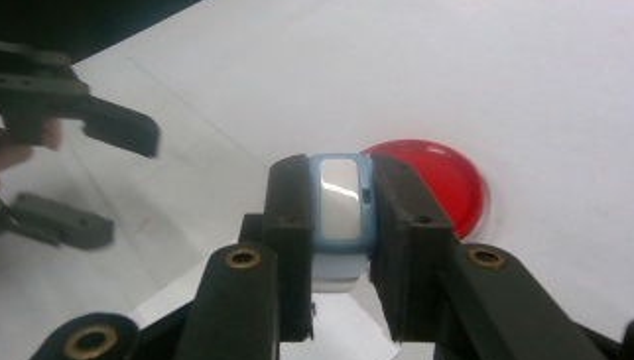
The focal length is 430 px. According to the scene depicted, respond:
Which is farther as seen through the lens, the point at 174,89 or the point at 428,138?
the point at 174,89

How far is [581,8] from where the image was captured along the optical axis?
328 mm

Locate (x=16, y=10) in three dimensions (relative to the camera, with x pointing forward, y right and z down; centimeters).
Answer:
(76.3, -56.3, -31.7)

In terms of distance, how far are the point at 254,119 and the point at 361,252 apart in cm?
23.8

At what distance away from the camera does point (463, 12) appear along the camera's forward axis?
35.9 cm

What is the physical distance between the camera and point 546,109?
0.260m

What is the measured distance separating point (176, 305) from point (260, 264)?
0.166 metres

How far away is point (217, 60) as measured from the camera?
39.0cm

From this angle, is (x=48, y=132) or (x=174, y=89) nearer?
(x=48, y=132)

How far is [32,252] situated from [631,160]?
0.345 meters

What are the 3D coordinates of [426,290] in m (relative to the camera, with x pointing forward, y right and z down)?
(0.077, 0.019, 0.019)

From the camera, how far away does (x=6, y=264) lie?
0.847 feet

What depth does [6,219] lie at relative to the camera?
167mm

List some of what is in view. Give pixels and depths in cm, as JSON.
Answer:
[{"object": "light blue holder", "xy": [339, 201], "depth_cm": 9.2}]

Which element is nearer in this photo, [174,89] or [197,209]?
[197,209]

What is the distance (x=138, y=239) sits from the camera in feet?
0.829

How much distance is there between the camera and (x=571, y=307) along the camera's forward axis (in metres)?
0.178
